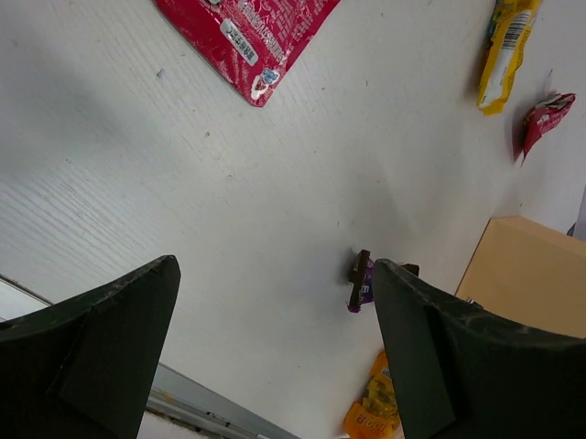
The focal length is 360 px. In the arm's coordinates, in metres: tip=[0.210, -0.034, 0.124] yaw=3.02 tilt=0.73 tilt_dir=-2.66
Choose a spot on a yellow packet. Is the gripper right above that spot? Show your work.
Yellow packet: pixel (515, 16)
Going straight down, the gripper lands at: (176, 183)
Gap right in the picture ≈ 0.308 m
Gap up in the picture ≈ 0.097 m
Picture right, in the arm's axes = (cos(yaw), sin(yaw)) = (cos(3.02), sin(3.02)) = (-0.993, 0.121)
Picture up, in the arm's axes = (-sin(yaw), cos(yaw)) = (-0.121, -0.993)
Move = gap right · picture right + gap up · picture up = 0.308 · (-0.993, 0.121) + 0.097 · (-0.121, -0.993) = (-0.318, -0.059) m
Goal = tip + move = (0.210, -0.034) + (-0.318, -0.059) = (-0.108, -0.093) m
Length of the move = √((-0.318)² + (-0.059)²) = 0.323 m
Lined up (within 0.02 m)? 0.323 ≥ 0.02, so no
